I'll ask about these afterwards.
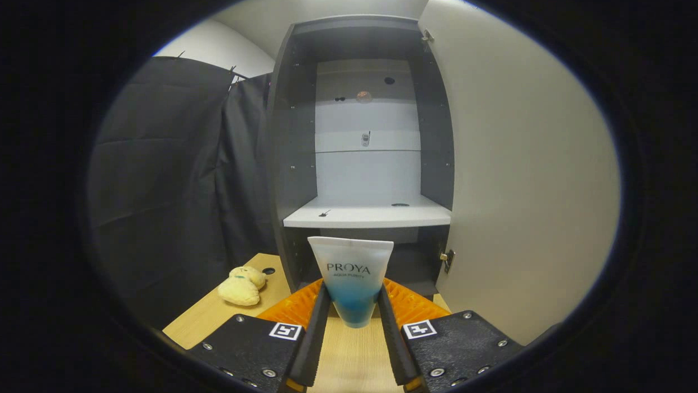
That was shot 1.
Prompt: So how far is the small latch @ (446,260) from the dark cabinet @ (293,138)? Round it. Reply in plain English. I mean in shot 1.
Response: 17 inches

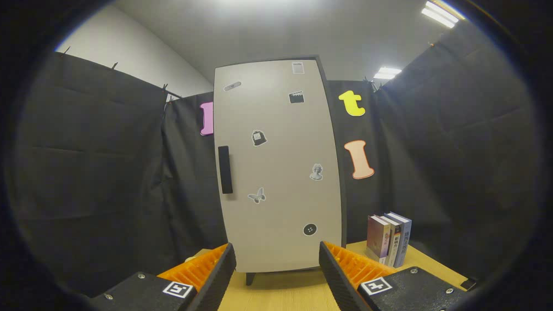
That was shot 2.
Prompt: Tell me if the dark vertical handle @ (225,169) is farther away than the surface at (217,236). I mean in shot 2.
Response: No.

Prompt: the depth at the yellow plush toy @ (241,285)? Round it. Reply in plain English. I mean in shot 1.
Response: About 16 inches.

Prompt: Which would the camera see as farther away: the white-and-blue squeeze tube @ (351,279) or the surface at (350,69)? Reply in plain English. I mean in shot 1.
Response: The surface at (350,69), by depth.

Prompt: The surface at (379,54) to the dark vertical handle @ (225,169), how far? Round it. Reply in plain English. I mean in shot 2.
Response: Around 128 inches, point to point.

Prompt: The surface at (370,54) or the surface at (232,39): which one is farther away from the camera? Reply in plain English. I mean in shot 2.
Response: The surface at (370,54), by depth.

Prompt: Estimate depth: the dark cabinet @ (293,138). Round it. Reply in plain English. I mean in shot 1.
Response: Estimated at 15 inches.

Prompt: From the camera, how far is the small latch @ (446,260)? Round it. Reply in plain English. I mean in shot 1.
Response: The small latch @ (446,260) sits about 12 inches away.

